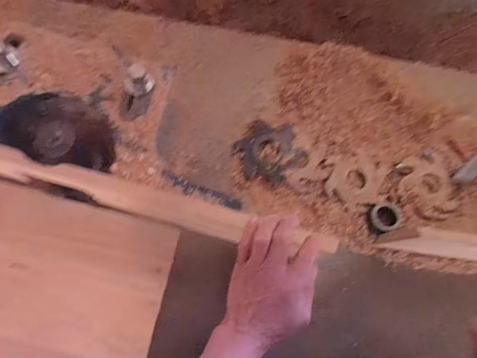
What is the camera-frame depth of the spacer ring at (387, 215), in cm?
56.9
